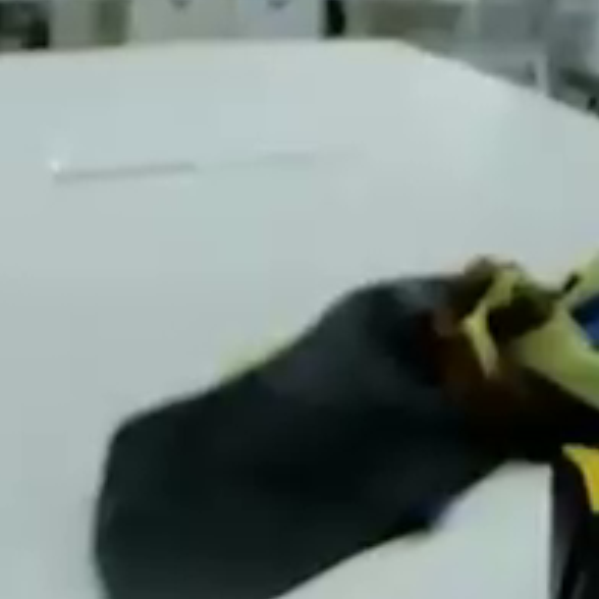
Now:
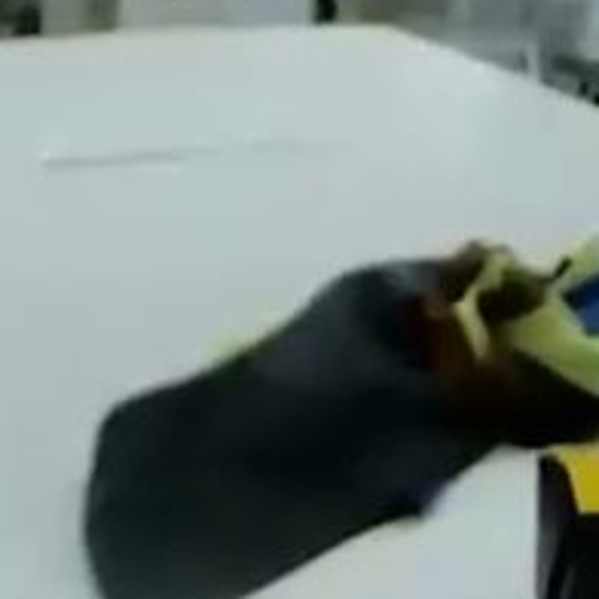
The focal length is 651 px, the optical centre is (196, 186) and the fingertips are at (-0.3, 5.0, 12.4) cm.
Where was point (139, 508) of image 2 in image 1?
[150, 522]
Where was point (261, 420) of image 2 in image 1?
[271, 433]
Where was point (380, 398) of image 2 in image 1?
[390, 415]
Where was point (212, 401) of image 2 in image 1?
[222, 416]
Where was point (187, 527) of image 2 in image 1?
[199, 540]
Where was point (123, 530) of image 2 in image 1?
[134, 543]
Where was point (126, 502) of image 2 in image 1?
[137, 516]
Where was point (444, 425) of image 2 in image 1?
[454, 440]
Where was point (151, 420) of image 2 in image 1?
[160, 434]
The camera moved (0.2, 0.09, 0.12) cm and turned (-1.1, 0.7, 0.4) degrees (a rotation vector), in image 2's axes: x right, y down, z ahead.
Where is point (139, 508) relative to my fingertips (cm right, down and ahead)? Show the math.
In image 1: (150, 522)
Lens distortion: too large to triangulate
Depth by eye ≈ 21.3 cm
Right of the camera ≈ -2.1 cm
Down from the camera ≈ 11.6 cm
Offset = (right, down, depth) - fingertips = (-2.1, 11.6, 21.3) - (-0.3, 5.0, 12.4) = (-1.8, 6.6, 8.9) cm
If I closed now, would that point be between the fingertips? no
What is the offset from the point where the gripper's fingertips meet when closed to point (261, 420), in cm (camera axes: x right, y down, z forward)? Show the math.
In image 1: (271, 433)
Lens distortion: too large to triangulate
Depth by eye ≈ 24.7 cm
Right of the camera ≈ 2.6 cm
Down from the camera ≈ 9.3 cm
Offset = (right, down, depth) - fingertips = (2.6, 9.3, 24.7) - (-0.3, 5.0, 12.4) = (2.9, 4.3, 12.3) cm
If I closed now, would that point be between the fingertips? no
